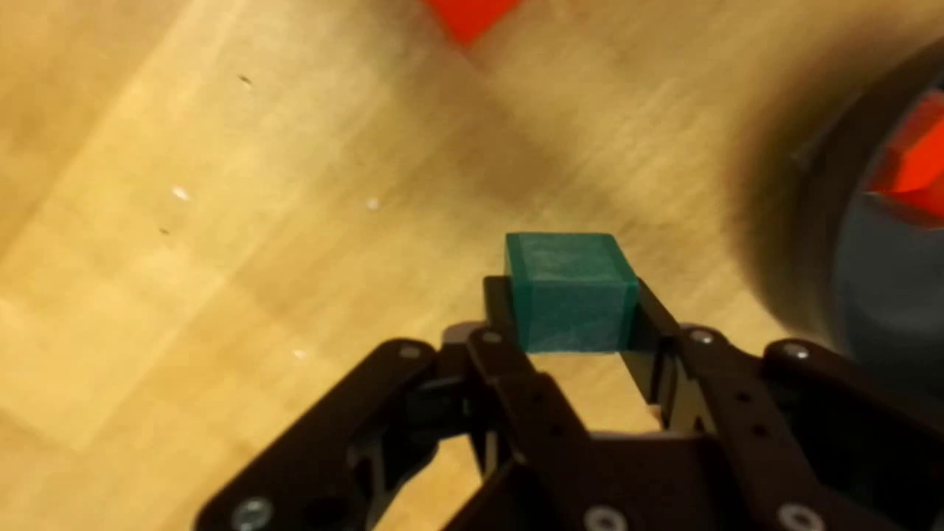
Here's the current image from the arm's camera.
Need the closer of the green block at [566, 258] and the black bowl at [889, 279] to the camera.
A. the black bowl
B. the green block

B.

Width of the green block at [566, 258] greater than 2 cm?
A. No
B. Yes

B.

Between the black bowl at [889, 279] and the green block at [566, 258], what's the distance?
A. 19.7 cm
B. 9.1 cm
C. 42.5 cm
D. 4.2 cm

A.

